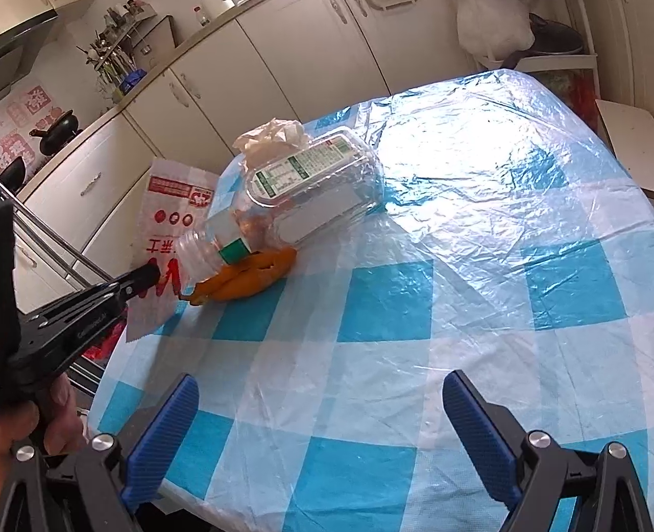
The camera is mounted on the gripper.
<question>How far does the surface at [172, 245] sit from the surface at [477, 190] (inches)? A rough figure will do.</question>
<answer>10</answer>
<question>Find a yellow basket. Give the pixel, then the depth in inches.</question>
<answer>no yellow basket in view</answer>
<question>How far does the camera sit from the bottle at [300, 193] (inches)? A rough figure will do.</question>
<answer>8</answer>
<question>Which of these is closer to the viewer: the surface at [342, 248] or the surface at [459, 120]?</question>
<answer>surface at [342, 248]</answer>
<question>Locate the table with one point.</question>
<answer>[500, 306]</answer>
